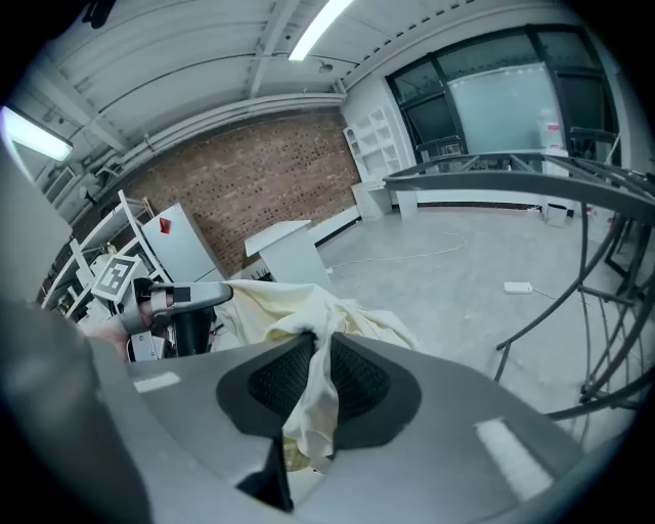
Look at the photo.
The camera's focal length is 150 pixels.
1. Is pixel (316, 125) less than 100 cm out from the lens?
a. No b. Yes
a. No
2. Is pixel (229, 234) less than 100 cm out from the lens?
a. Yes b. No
b. No
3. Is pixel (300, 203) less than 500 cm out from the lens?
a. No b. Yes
b. Yes
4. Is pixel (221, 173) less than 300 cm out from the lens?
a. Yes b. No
a. Yes
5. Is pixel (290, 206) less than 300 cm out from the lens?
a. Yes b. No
a. Yes
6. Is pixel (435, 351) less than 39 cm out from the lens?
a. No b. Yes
a. No
